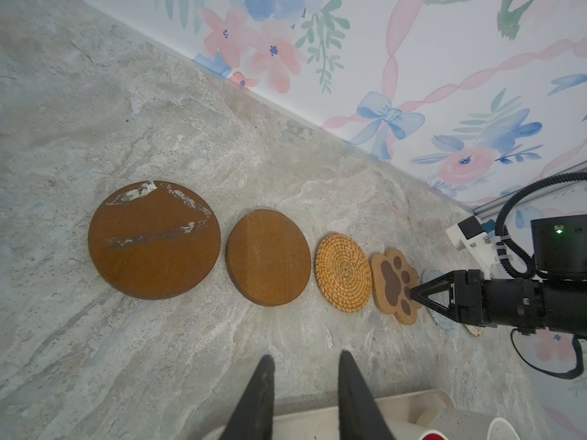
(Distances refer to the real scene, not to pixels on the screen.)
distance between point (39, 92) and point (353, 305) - 402 mm
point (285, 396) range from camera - 253 mm
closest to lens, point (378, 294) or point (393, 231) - point (378, 294)
